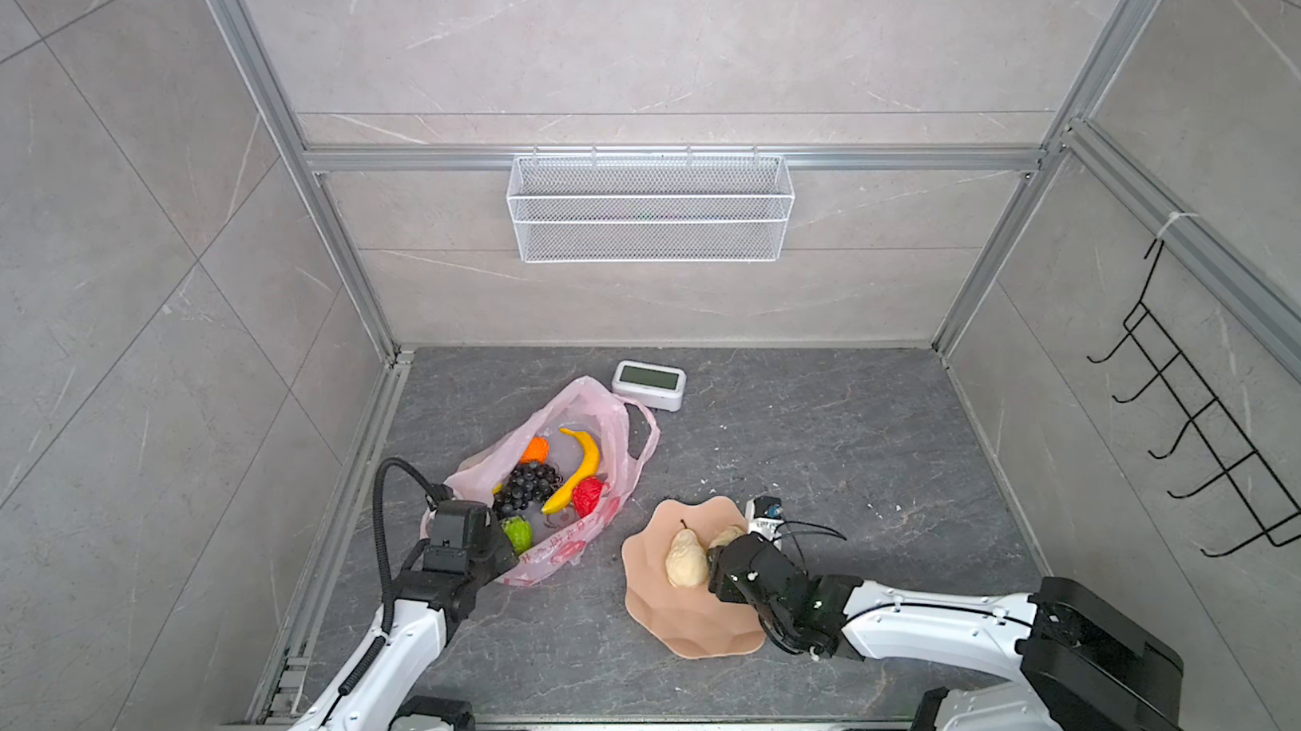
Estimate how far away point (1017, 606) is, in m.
0.486
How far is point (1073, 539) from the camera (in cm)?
92.8
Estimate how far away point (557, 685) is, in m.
0.813
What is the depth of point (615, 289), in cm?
116.0
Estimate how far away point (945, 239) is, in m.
1.079
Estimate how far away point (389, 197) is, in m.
1.009
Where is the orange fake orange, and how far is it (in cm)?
(537, 451), 100.6 cm
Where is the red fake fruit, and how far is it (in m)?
(585, 492), 0.933 m
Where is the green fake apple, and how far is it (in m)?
(520, 531), 0.894 m
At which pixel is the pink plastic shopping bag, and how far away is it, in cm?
(622, 435), 94.8 cm
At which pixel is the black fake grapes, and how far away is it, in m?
(527, 484), 0.960 m
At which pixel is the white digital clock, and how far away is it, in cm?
(660, 387), 110.6 cm
